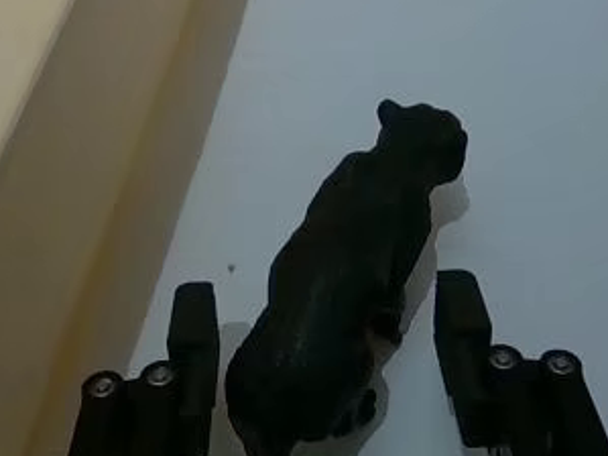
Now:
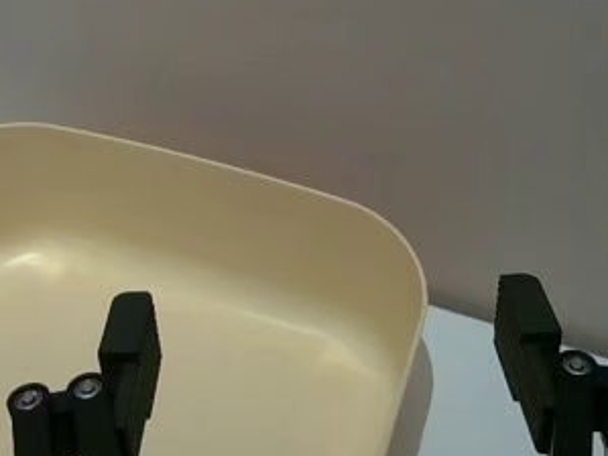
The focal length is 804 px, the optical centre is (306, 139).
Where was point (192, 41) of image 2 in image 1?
out of view
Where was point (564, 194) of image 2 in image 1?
out of view
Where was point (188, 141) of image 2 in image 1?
out of view
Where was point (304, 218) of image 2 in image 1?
out of view
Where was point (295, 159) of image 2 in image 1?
out of view
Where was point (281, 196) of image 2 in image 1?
out of view
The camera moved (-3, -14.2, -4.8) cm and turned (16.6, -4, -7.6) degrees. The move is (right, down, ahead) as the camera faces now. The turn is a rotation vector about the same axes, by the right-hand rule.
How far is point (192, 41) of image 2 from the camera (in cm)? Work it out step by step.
Same point in image 1: out of view, so can't triangulate
Estimated depth ~ 35.3 cm
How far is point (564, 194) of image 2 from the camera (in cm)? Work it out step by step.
Same point in image 1: out of view, so can't triangulate
Estimated depth ~ 32.6 cm
